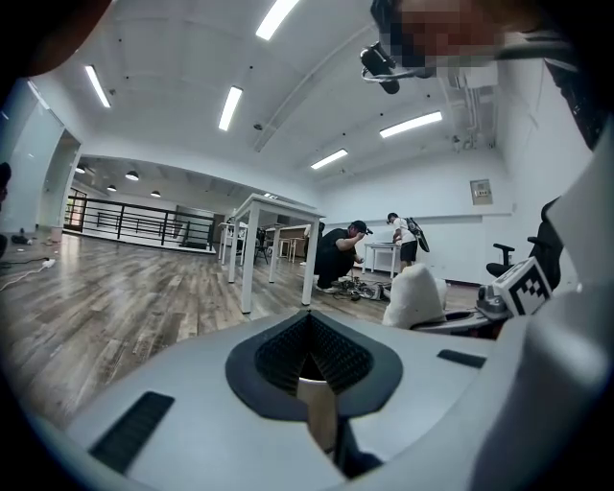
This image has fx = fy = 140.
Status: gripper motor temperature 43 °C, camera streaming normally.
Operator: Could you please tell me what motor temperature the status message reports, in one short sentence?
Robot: The reported gripper motor temperature is 43 °C.
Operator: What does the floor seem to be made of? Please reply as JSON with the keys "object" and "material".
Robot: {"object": "floor", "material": "wood or wood-look planks"}
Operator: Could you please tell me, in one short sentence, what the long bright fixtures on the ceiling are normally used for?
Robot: They are normally used to light up a room.
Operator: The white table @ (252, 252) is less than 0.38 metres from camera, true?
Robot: no
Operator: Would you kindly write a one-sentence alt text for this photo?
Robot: A wide-angle view from behind a gripper shows people and white tables in a bright, white-walled room.
